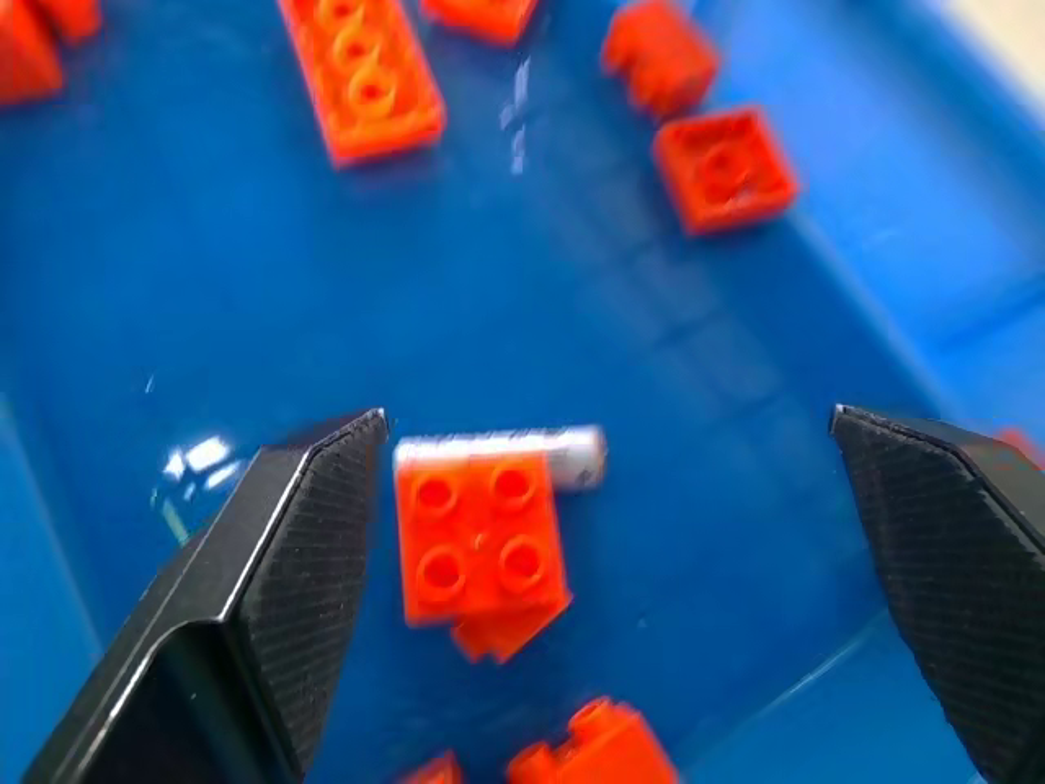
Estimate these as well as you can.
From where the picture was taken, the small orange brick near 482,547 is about 12.7 cm away.
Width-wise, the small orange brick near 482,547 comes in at 3.1 cm.
